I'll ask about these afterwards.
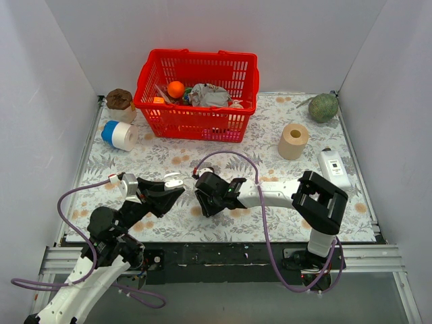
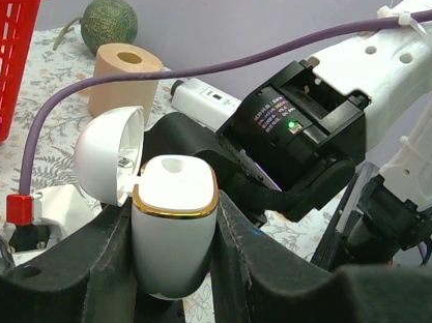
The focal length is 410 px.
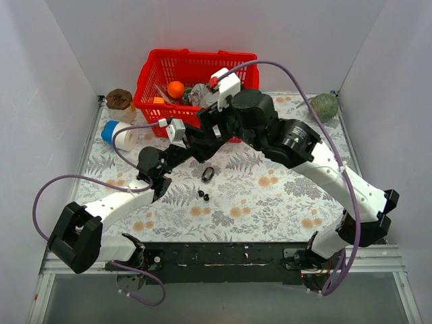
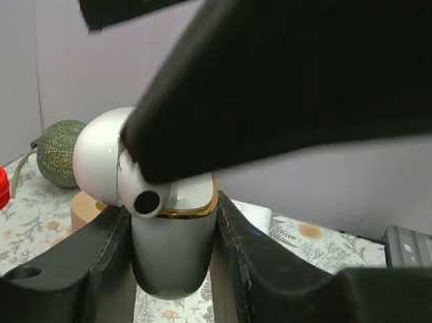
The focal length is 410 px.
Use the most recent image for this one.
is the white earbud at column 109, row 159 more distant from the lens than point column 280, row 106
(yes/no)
Yes.
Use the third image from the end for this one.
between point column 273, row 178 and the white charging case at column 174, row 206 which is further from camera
Point column 273, row 178.
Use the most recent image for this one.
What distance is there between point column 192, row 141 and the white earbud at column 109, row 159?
1.5 inches.
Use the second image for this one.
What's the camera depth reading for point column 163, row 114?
29.3 inches.
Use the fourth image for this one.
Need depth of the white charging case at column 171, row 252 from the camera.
3.9 inches.
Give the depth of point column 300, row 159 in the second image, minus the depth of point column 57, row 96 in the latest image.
-23.4 inches.
